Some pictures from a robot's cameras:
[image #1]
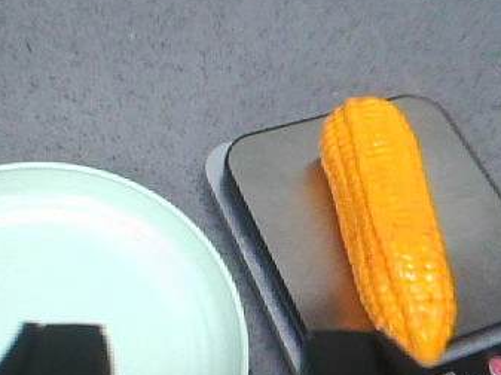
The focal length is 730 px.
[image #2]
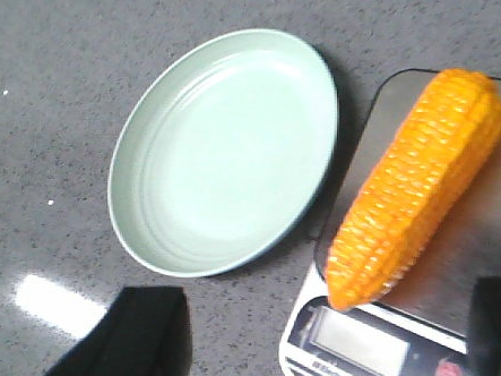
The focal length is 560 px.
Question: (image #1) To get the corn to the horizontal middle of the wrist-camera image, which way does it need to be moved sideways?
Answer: Left

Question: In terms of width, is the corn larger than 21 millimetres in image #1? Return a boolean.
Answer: True

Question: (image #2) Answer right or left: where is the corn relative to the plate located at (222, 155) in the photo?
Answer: Right

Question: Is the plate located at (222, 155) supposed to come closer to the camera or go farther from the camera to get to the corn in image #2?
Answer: Closer

